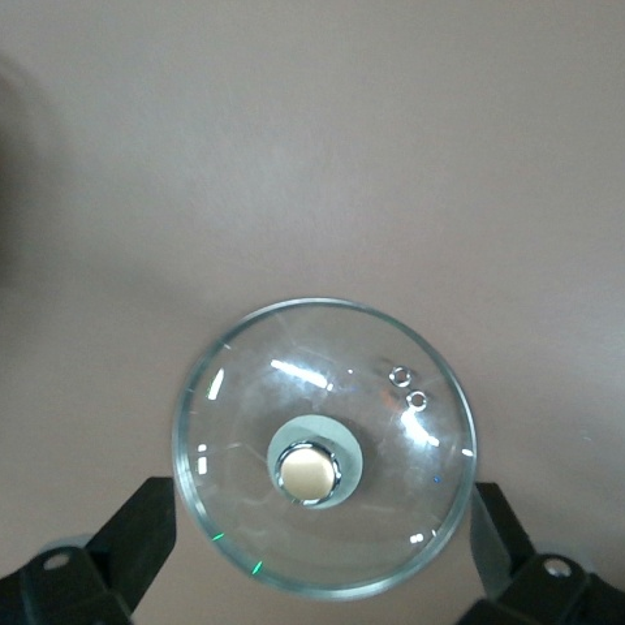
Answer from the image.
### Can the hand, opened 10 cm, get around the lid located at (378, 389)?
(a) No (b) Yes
a

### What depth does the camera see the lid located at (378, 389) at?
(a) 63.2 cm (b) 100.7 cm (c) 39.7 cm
c

